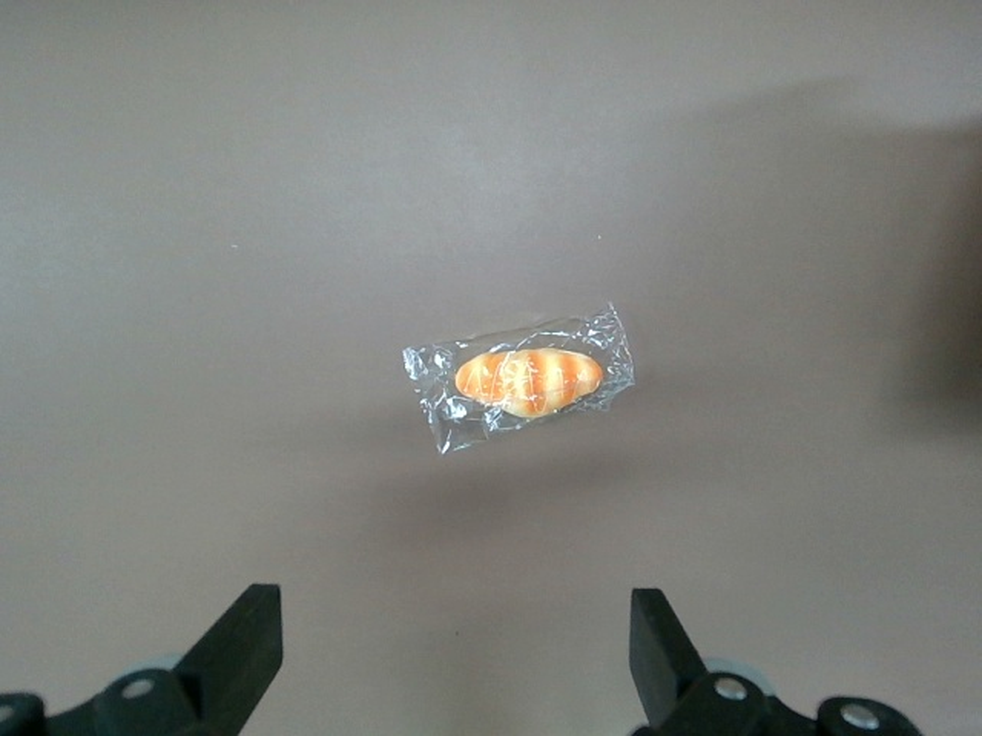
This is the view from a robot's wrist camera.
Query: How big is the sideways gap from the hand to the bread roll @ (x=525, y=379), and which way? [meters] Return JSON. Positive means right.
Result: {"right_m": 0.041}
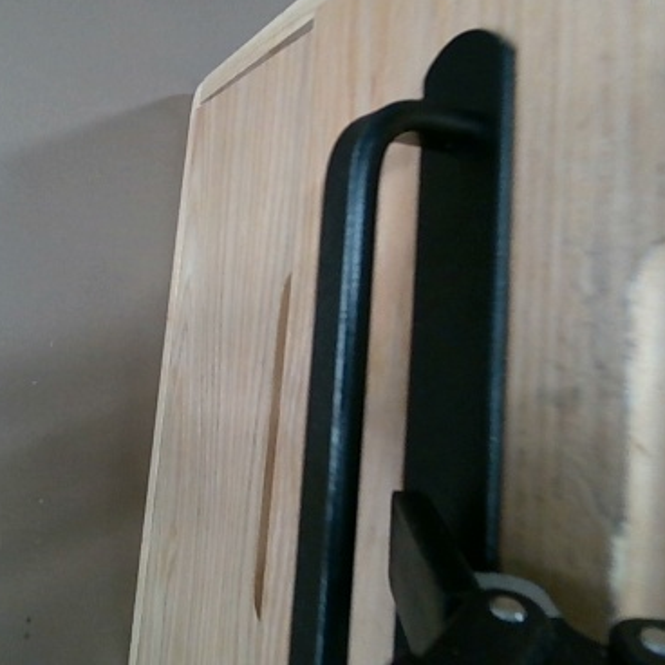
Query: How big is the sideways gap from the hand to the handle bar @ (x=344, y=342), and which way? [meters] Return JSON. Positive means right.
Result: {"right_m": 0.034}
